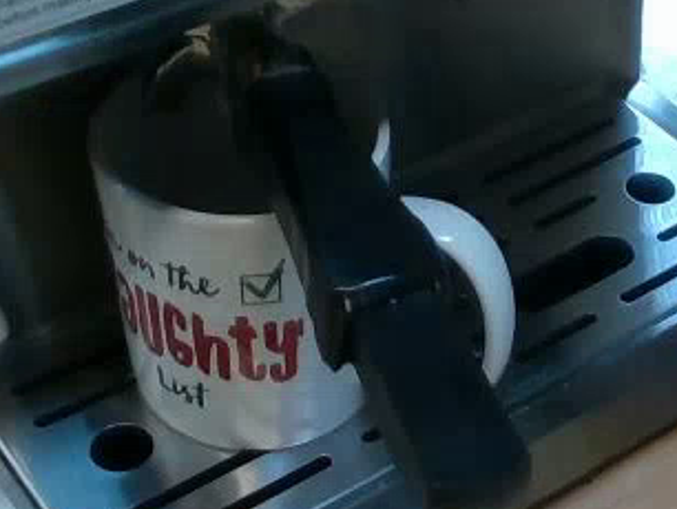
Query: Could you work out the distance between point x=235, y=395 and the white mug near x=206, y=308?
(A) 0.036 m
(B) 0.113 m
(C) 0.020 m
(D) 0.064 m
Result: (A)
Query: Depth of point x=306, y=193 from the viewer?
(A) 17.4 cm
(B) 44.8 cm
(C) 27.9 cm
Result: (C)
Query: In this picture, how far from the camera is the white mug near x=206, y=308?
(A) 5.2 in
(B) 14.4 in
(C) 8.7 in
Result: (B)
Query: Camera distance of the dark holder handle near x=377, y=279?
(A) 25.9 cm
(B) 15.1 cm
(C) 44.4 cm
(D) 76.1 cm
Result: (A)
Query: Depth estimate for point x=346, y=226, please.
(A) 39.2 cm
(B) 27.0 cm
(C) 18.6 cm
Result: (B)
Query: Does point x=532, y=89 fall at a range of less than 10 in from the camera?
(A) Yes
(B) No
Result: (B)
